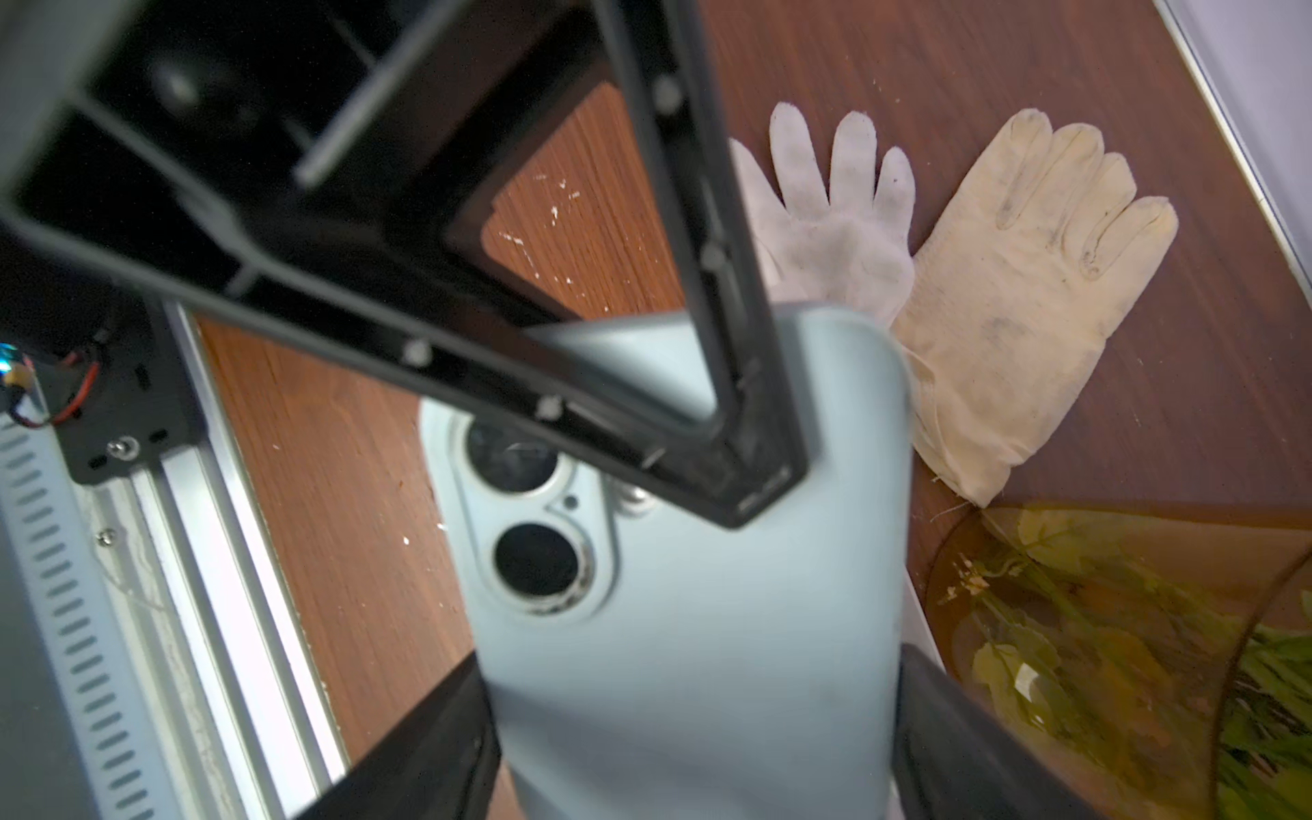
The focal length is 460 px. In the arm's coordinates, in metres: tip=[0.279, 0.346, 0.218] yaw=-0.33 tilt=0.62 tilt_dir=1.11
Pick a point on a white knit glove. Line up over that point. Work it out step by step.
White knit glove: at (831, 243)
Spot straight below the gripper: (670, 673)
Gap right in the image ~ 0.122 m
Gap up in the image ~ 0.186 m
Image right, in the arm's axes = (cos(yaw), sin(yaw)) = (cos(-0.33), sin(-0.33)) = (0.946, -0.324)
Image up, in the arm's axes = (-sin(yaw), cos(yaw)) = (0.324, 0.946)
Move = gap right * image right + gap up * image up = 0.122 * (0.946, -0.324) + 0.186 * (0.324, 0.946) = (0.176, 0.136) m
Target = tip + move = (0.279, 0.346) + (0.176, 0.136) = (0.455, 0.482) m
Length of the move = sqrt(0.176**2 + 0.136**2) = 0.222 m
Lined up before the move (within 0.02 m)? 0.222 >= 0.02, so no
